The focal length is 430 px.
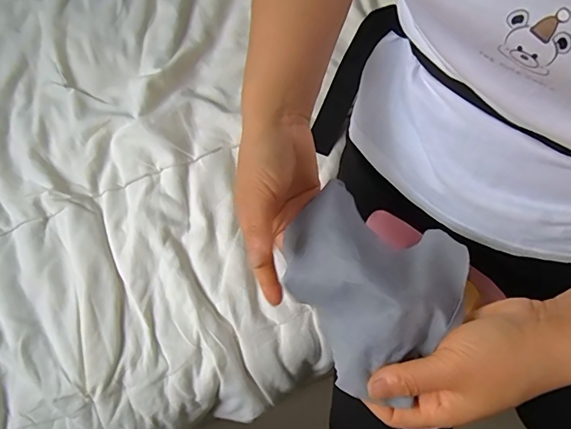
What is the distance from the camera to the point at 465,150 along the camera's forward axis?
320mm

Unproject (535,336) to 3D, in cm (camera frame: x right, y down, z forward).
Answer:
(13.7, 6.7, 23.6)

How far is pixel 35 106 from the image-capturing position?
55.8 centimetres

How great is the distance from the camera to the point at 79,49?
1.867ft

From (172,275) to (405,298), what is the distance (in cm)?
30.7

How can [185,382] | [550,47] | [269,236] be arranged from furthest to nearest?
[185,382]
[269,236]
[550,47]

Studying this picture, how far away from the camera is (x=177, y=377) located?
47.5 cm

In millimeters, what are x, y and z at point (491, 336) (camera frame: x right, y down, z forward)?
(116, 69, 245)

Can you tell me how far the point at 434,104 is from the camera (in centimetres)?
32.7

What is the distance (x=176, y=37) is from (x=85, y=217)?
0.259 metres

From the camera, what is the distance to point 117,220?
0.520 m

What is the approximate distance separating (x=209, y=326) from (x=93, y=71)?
0.364 m

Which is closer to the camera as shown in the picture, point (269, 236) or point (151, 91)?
point (269, 236)

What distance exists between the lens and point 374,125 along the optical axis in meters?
0.399

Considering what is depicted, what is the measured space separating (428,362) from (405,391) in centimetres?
2.3

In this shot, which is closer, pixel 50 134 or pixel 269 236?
pixel 269 236

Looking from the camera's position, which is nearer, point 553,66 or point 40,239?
point 553,66

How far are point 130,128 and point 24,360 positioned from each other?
28.4cm

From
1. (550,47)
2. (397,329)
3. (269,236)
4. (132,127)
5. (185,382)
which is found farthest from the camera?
(132,127)

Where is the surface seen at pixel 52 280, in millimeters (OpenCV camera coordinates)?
(-267, 75, 496)

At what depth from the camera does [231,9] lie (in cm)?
58.6

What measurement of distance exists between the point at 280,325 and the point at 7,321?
302 millimetres

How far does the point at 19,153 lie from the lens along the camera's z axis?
53.9cm
